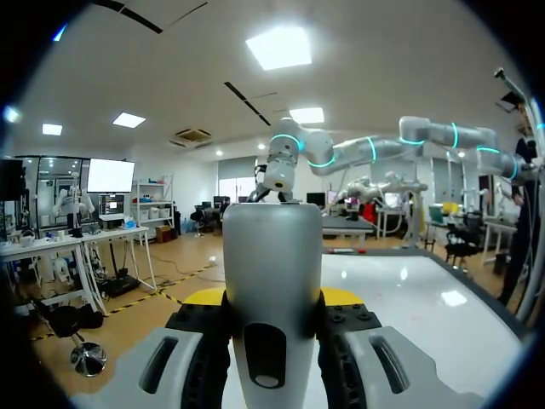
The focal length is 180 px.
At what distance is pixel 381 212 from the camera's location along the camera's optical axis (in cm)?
436.5

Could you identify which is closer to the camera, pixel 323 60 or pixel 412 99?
pixel 323 60

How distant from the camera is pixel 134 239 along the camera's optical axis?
3.585 meters

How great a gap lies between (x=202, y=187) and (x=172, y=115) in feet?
10.553

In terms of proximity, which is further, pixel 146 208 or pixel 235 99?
pixel 146 208

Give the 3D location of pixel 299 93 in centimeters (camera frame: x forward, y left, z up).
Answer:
(235.1, -34.8, 182.0)

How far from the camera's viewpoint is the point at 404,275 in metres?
0.456

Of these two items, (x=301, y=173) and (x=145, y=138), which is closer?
(x=145, y=138)

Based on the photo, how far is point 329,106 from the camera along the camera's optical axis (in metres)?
2.702

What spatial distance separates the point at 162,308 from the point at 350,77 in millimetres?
3490

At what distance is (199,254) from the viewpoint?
314.0cm

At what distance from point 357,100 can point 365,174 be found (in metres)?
2.917

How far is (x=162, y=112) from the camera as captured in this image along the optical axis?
7.967 feet

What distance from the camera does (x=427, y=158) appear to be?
375.9 centimetres

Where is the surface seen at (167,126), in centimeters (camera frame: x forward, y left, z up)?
(303.0, 233.9, 180.3)

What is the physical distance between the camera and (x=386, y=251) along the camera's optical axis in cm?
73.3

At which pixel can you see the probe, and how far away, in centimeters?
(272,256), 7.3 centimeters

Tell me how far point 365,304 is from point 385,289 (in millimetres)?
107
